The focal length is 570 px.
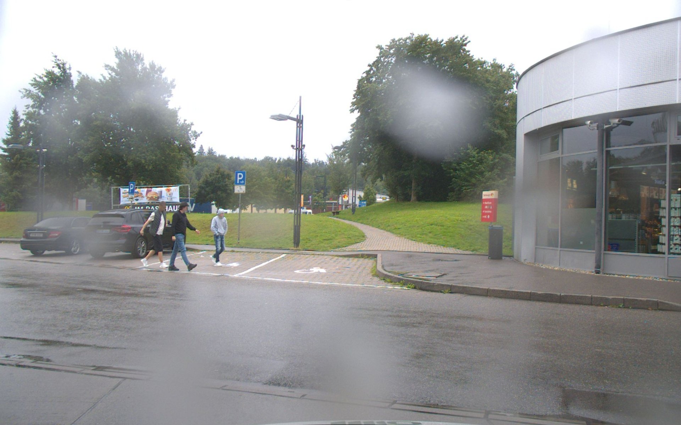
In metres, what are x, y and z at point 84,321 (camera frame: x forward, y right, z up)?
(7.94, -3.63, -1.49)

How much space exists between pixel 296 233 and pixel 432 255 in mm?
6941

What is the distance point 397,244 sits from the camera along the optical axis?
2254 cm

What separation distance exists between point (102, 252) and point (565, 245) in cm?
1487

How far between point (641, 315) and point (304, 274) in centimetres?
814

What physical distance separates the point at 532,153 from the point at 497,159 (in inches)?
986

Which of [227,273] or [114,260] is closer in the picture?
[227,273]

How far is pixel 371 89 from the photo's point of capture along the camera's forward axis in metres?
43.4

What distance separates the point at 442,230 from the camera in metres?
27.6

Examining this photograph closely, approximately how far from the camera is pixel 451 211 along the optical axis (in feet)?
110

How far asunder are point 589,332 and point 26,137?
49818 millimetres

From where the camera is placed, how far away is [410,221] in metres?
31.5

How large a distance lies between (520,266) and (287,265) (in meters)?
6.68

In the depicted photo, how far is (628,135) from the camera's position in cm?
1646

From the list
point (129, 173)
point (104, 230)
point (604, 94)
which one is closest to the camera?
point (604, 94)

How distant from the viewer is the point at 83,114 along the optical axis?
50.4 m

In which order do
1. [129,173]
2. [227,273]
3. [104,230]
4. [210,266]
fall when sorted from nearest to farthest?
[227,273] < [210,266] < [104,230] < [129,173]

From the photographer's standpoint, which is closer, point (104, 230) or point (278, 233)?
point (104, 230)

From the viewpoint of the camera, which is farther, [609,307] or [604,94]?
[604,94]

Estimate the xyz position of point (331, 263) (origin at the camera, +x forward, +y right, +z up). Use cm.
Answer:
(1744, -45, -158)

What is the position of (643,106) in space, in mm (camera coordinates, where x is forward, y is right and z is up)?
(12895, 6687, 2213)

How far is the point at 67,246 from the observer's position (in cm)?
2157

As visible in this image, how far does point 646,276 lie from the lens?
13085 millimetres
